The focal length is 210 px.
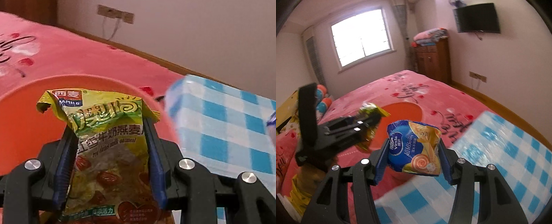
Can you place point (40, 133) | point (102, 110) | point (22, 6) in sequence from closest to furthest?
point (102, 110) → point (40, 133) → point (22, 6)

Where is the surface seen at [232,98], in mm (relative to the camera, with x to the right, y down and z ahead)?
(241, -25, 502)

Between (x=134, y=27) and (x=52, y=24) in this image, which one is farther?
(x=52, y=24)

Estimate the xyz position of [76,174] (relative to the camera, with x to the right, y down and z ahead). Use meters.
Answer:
(-0.029, 0.032, 0.098)

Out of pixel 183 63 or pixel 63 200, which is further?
pixel 183 63

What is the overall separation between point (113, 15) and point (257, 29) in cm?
115.5

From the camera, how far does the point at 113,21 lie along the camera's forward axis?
1.652 meters

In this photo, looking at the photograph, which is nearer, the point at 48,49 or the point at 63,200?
the point at 63,200

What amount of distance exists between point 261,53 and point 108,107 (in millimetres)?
1604

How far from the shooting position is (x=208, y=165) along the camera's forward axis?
342 mm

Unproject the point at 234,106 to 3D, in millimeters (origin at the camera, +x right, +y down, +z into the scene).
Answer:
(236, -3, 479)

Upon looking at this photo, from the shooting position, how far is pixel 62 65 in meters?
0.654

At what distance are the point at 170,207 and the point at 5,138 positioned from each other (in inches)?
8.65

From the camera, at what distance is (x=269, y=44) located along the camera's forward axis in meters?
1.272

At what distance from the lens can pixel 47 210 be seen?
0.068 meters

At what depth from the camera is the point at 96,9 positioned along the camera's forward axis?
64.19 inches

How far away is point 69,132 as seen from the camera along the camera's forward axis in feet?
0.320

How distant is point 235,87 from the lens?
5.186ft

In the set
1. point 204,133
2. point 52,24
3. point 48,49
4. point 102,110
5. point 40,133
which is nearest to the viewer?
point 102,110

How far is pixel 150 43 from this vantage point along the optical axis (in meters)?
1.649

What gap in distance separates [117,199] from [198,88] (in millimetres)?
441

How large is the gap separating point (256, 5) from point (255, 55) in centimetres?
36.8

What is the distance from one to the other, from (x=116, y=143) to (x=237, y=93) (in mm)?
511
